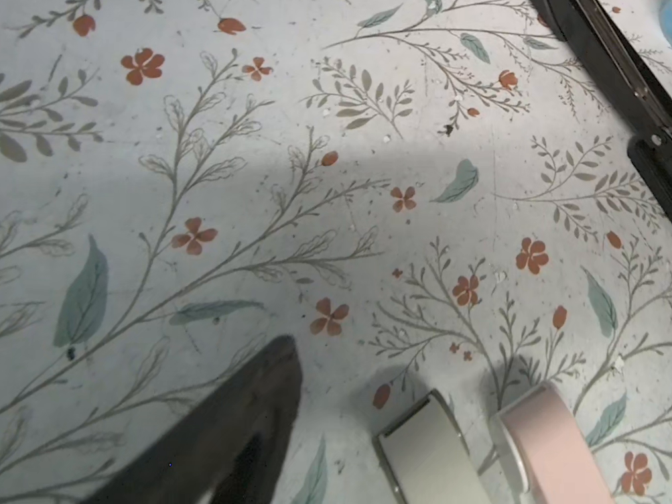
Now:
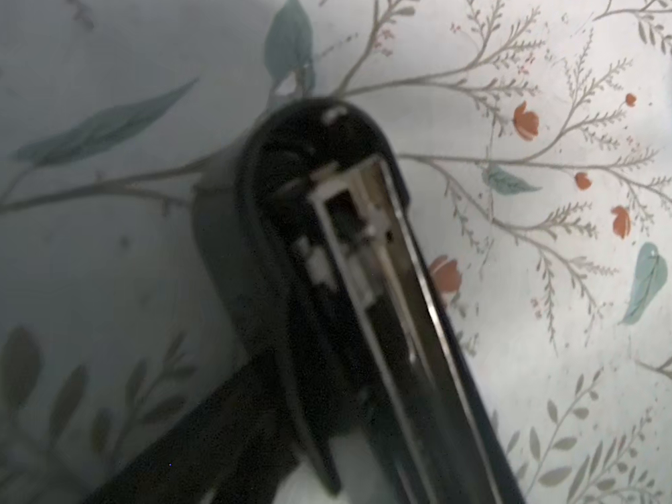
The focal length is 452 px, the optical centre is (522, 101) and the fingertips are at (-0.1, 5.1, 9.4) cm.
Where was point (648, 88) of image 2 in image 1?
[630, 4]
